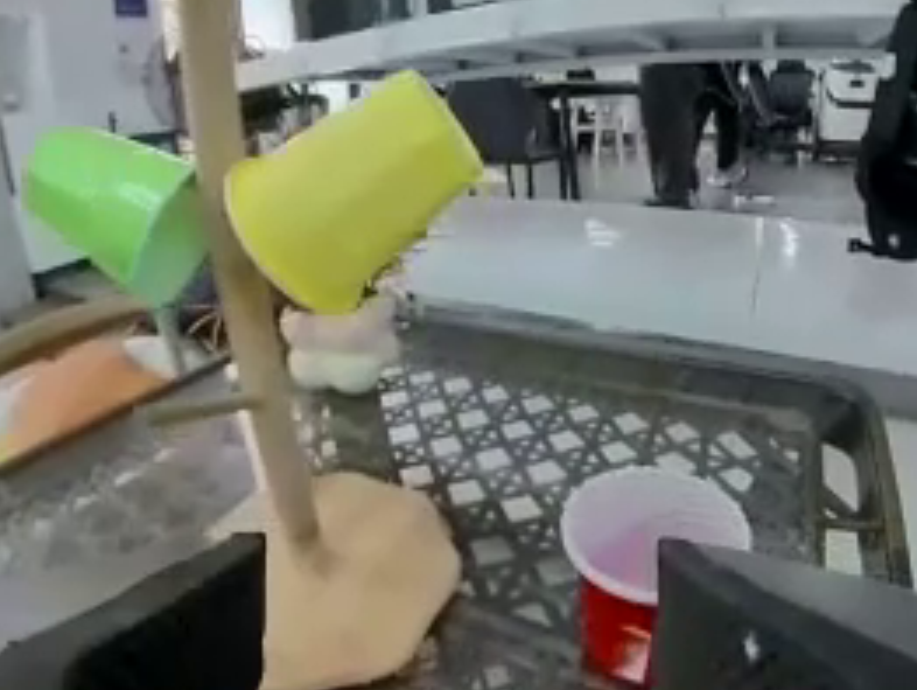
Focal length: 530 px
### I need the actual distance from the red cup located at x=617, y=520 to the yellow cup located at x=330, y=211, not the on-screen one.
Best guess: 16.7 centimeters.

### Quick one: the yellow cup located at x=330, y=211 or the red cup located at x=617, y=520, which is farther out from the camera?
The red cup is more distant.

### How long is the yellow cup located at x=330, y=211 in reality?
About 8.2 centimeters, I think.

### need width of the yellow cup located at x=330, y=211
It's about 5.4 centimeters across.

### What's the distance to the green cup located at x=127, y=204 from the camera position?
I'd estimate 19.0 centimeters.

